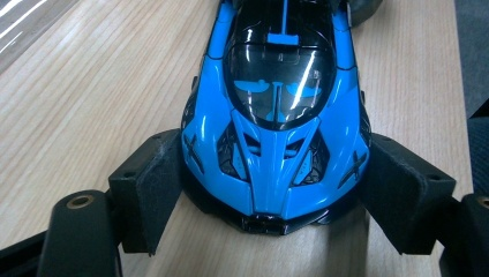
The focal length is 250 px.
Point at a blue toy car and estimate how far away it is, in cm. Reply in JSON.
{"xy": [276, 125], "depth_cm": 8.1}
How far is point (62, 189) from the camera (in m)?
0.101
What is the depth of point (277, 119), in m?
0.082
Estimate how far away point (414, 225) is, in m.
0.064
